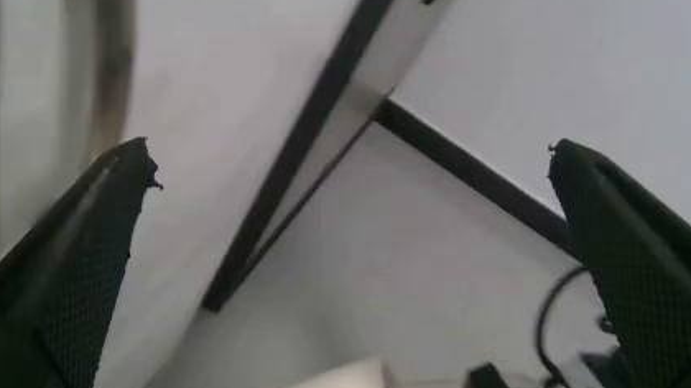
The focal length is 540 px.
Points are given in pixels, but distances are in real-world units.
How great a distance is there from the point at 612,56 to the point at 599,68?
0.97 inches

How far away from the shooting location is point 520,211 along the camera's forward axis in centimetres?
104.5

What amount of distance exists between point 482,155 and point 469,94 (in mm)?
123

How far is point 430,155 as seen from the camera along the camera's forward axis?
1049mm

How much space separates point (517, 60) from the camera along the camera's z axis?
89.5cm

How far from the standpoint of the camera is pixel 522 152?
3.218 feet

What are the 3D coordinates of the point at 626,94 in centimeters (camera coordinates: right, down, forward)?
(44.4, -15.9, 87.2)

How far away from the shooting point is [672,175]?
36.07 inches

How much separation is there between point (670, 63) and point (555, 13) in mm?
185

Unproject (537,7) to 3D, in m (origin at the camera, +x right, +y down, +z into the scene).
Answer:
(0.297, -0.292, 0.842)

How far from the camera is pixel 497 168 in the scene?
1.01m

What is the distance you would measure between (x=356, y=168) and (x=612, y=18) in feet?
1.58

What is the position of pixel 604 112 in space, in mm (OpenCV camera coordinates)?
(423, -134, 898)

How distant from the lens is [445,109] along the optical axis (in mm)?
984

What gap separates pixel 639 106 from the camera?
87.6 centimetres

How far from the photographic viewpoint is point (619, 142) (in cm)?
91.4

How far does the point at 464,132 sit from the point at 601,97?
0.23 metres
